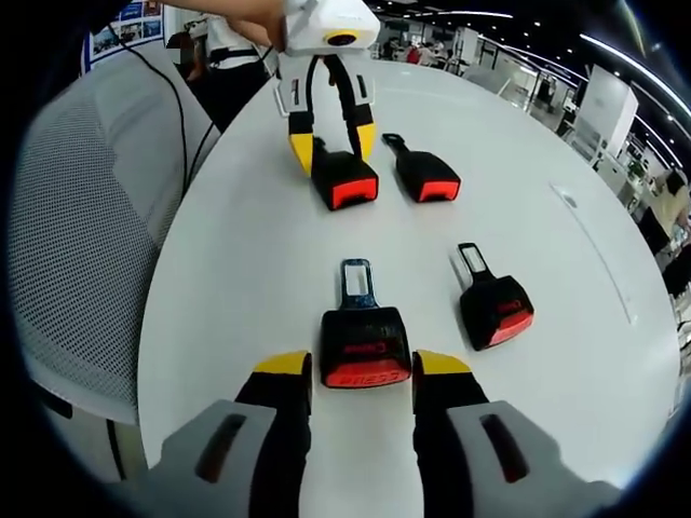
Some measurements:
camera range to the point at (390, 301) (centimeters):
16
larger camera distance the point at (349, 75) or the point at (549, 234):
point at (549, 234)
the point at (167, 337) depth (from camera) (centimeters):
13
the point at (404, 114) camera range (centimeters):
37
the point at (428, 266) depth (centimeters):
18
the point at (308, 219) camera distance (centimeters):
21
